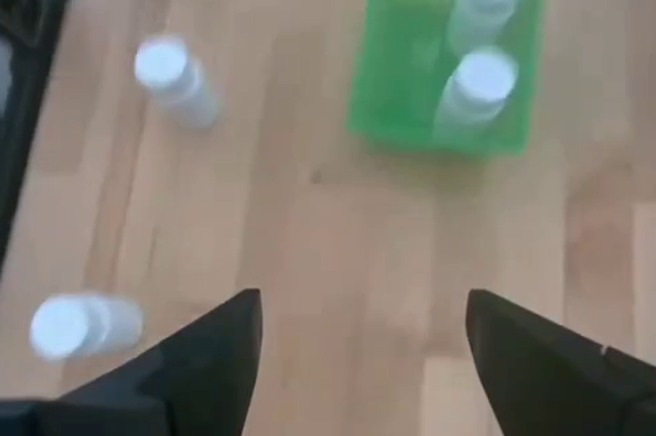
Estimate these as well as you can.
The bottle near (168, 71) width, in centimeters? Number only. 4.0
